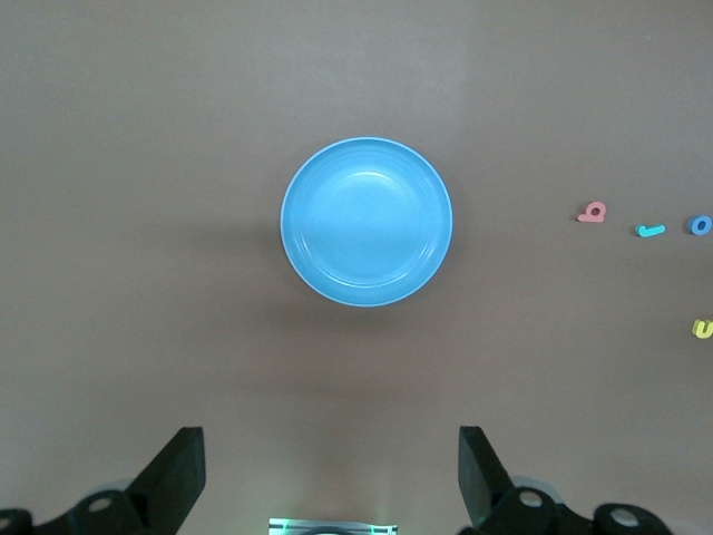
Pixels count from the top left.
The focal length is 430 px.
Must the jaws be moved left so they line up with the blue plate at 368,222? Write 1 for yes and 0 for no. 0
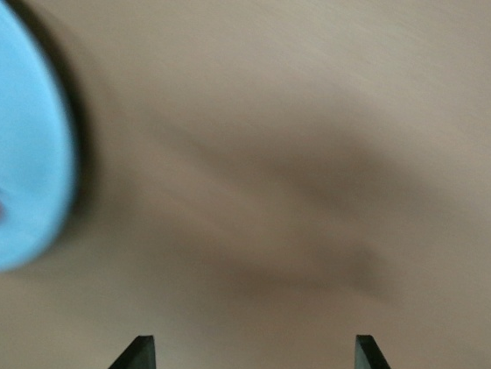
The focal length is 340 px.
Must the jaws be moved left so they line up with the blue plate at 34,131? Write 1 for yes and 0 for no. 1
